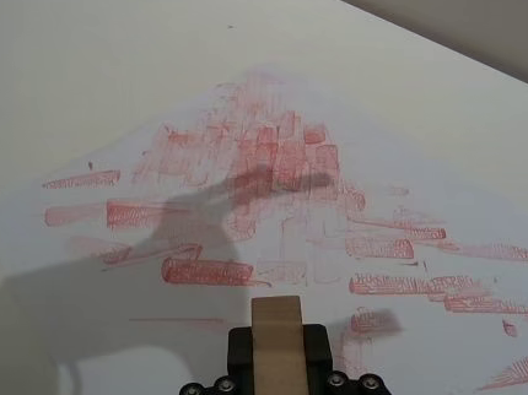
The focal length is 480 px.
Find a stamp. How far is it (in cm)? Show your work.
Position in the image: (275, 318)
Edges: (253, 368), (306, 366)
Apparent size = √((306 − 253)² + (368 − 366)²) = 53 px
Actual size ≈ 1.7 cm
Distance from the camera = focal length × actual size ÷ apparent size = 480 × 1.7 ÷ 53 = 15.4 cm
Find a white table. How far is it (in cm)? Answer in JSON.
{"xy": [20, 33], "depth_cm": 35.3}
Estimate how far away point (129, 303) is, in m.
0.211
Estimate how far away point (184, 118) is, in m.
0.287
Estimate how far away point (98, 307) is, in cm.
21.0
